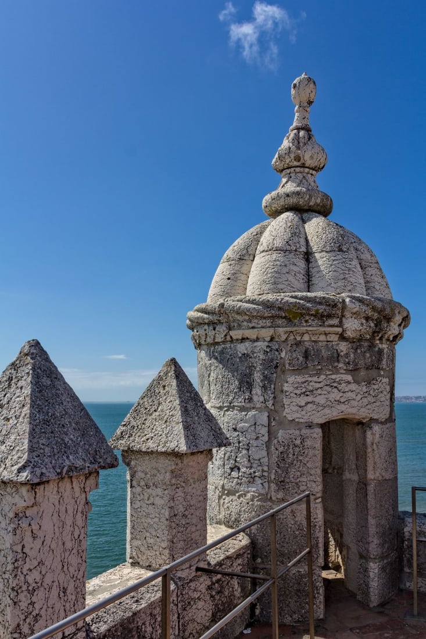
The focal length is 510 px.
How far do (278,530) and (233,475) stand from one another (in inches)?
24.6

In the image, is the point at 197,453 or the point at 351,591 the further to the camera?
the point at 351,591

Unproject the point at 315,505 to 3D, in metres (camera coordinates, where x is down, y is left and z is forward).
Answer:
(1.70, -0.94, 4.61)

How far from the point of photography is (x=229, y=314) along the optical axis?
489 cm

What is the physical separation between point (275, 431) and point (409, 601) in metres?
2.24

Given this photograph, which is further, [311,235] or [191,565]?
[311,235]

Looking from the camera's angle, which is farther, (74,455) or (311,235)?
(311,235)

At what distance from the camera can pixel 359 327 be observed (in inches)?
188

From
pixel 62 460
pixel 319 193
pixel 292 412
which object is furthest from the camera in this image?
pixel 319 193

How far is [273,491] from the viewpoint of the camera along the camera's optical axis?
15.2 feet

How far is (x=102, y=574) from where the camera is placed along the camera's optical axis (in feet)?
12.0

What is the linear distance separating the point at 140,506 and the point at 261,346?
1.85m

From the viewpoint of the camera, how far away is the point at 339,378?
478 centimetres

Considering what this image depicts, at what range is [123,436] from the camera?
12.0 ft

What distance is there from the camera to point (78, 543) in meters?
2.55

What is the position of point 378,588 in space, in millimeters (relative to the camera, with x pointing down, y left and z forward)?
(2601, -1597, 4898)

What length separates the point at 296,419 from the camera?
4.66 meters

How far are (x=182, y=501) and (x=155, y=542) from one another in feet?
1.10

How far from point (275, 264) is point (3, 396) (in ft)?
10.3

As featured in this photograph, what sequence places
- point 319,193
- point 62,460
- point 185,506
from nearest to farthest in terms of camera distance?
point 62,460 → point 185,506 → point 319,193

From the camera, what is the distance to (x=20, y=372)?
2613 mm

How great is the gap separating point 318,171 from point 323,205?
549 mm

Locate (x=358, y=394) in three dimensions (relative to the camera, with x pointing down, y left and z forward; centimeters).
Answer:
(72, -140, 486)
